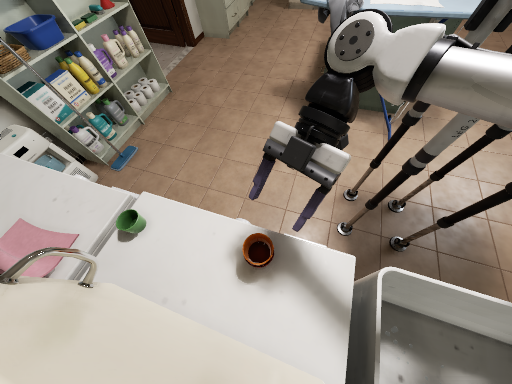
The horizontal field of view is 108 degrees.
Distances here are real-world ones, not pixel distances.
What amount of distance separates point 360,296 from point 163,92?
8.574 ft

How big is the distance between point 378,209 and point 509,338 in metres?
0.909

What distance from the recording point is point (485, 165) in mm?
1468

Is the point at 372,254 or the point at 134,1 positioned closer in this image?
the point at 372,254

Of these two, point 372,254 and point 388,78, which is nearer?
point 388,78

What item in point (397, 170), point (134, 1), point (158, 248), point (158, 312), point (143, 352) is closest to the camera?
point (143, 352)

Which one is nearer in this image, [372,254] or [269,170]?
[269,170]

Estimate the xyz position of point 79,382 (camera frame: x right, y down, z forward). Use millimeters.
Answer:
(-104, 112, 110)

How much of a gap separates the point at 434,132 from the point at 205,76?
8.349 feet

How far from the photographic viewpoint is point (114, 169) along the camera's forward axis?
1.705 m

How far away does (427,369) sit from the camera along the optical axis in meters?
0.537

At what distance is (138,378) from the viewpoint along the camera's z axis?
13.2 cm

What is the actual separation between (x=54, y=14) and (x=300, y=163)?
2075mm

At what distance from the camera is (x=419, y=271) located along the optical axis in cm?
114.1

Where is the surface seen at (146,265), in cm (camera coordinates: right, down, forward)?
(-26.2, 17.6, 44.4)

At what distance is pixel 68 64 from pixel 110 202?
1.583 m

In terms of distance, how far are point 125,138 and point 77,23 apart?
86.6cm

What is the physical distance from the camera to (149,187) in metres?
1.594

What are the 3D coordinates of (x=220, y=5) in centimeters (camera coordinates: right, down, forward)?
(-48.6, -255.2, 254.3)

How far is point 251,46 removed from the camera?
8.816ft

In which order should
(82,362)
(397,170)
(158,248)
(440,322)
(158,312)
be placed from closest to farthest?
(82,362) < (158,312) < (158,248) < (440,322) < (397,170)

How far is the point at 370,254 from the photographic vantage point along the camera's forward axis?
1.209 metres

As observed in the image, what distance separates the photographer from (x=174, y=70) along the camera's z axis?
8.241 ft
